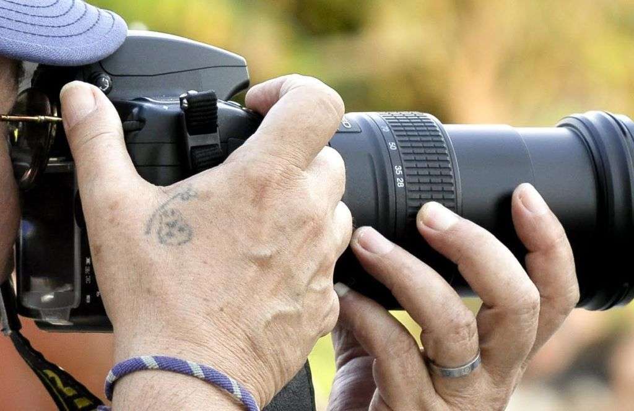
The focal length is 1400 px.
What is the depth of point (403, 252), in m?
0.585
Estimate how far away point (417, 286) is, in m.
0.582
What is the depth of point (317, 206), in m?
0.530
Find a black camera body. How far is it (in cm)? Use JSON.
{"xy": [148, 148], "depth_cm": 53.7}
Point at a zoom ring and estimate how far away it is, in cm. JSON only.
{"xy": [423, 161], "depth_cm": 59.9}
